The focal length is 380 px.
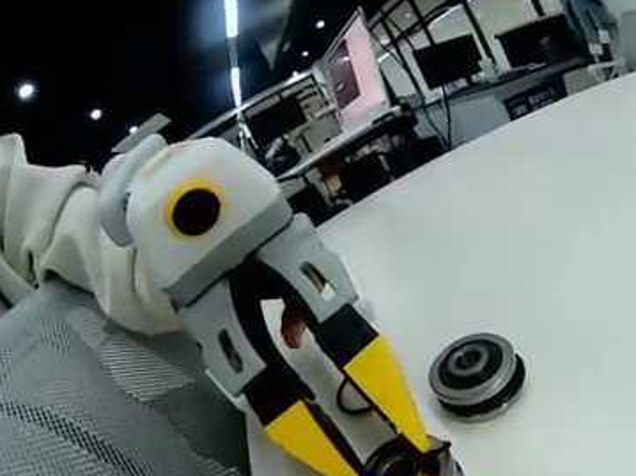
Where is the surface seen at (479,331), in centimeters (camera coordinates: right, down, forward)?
(9.1, 5.3, 19.5)

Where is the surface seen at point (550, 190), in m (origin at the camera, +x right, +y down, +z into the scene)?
(0.218, -0.054, 0.310)

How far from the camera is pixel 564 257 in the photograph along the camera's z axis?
209 millimetres

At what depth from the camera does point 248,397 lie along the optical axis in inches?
5.86

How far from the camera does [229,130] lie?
5171 mm

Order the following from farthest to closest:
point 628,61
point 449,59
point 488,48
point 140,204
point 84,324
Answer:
point 488,48, point 449,59, point 628,61, point 84,324, point 140,204

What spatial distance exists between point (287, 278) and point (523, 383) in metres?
0.119

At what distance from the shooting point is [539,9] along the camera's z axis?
2616mm

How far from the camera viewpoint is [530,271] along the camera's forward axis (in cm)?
21.7

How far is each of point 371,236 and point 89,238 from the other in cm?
31.7

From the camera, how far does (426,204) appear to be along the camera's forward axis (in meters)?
0.459

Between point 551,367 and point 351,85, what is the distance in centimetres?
84.8

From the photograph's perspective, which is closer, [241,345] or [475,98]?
[241,345]

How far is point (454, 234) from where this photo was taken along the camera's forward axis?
0.335 m

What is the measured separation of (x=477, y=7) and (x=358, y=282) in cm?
424.7

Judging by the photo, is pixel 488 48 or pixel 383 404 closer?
pixel 383 404

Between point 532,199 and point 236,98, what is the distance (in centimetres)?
532.3

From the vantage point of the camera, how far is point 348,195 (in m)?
3.924

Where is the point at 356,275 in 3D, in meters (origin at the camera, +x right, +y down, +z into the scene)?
(0.039, 0.037, 0.373)

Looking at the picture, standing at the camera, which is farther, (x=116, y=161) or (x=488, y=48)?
(x=488, y=48)

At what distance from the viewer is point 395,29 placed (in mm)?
4444

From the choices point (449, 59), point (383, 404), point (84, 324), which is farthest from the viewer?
point (449, 59)

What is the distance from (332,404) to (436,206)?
0.963ft
